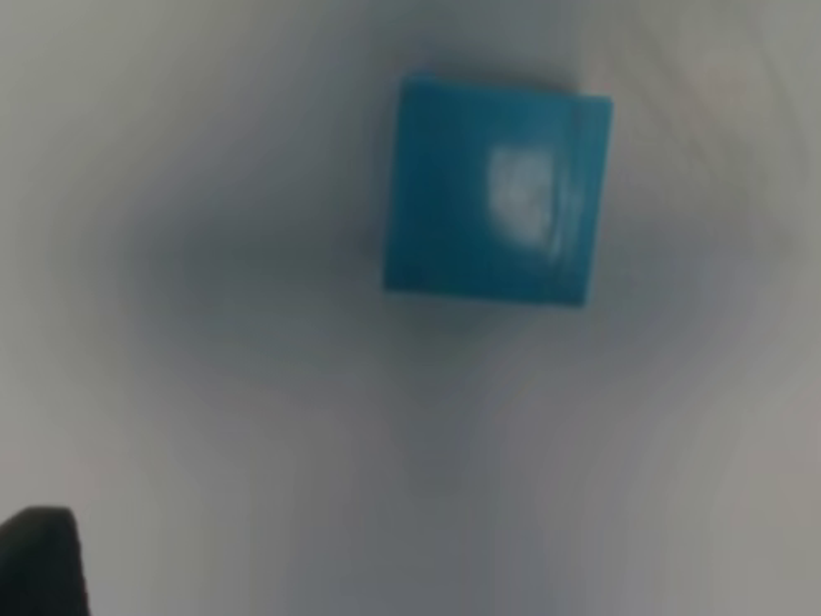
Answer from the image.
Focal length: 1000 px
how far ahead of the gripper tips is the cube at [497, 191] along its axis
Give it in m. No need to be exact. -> 0.08
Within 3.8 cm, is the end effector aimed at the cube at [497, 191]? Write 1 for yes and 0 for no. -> 1
